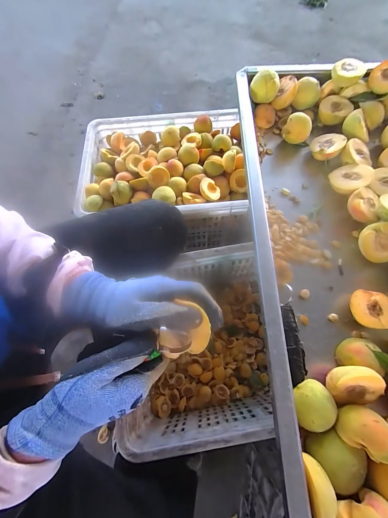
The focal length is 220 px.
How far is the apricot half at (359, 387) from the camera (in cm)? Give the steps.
Edge pixels: (325, 384), (386, 384)
Physical span ≈ 7.4 cm
Span in the image = 386 - 325 = 61 px
Depth = focal length * physical span / span in the image = 220 * 7.4 / 61 = 26.7 cm
